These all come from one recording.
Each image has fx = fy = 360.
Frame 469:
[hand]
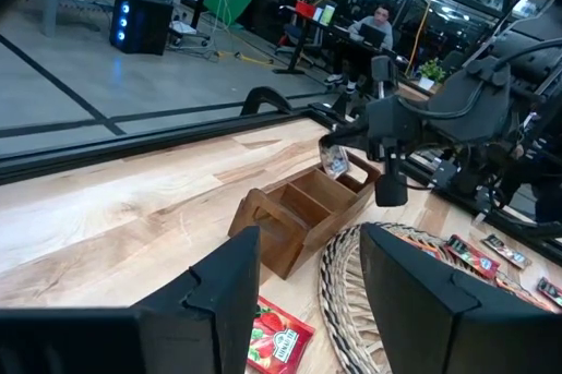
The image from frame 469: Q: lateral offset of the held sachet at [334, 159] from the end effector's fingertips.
right by 0.063 metres
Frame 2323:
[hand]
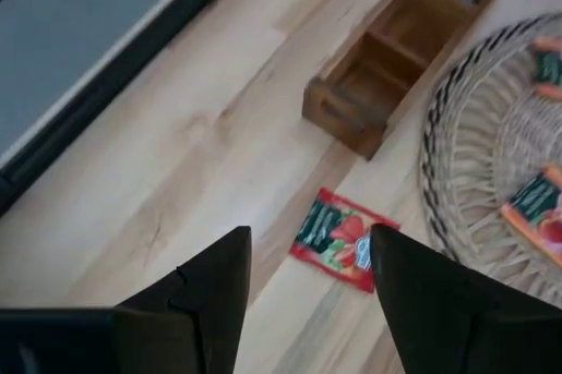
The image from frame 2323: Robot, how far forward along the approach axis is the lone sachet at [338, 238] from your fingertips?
approx. 0.169 metres
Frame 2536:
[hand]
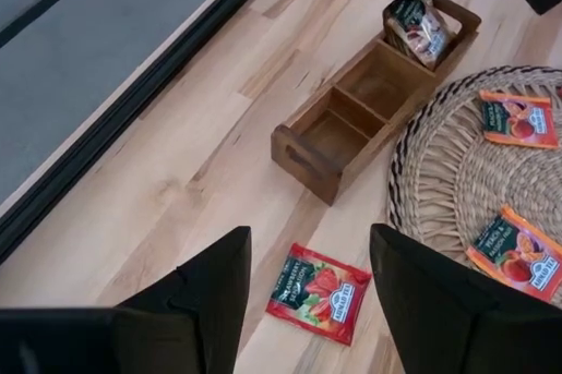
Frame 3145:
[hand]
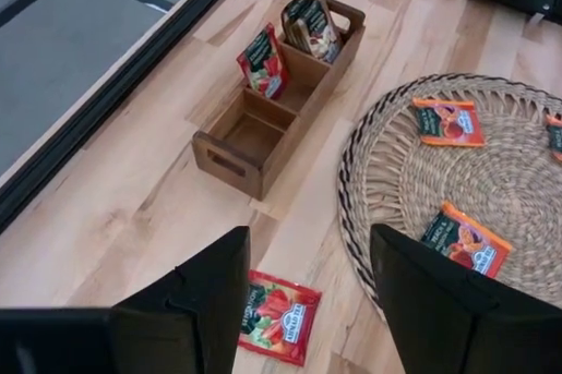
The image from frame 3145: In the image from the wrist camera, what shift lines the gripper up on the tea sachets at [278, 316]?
left by 0.012 metres, down by 0.159 metres
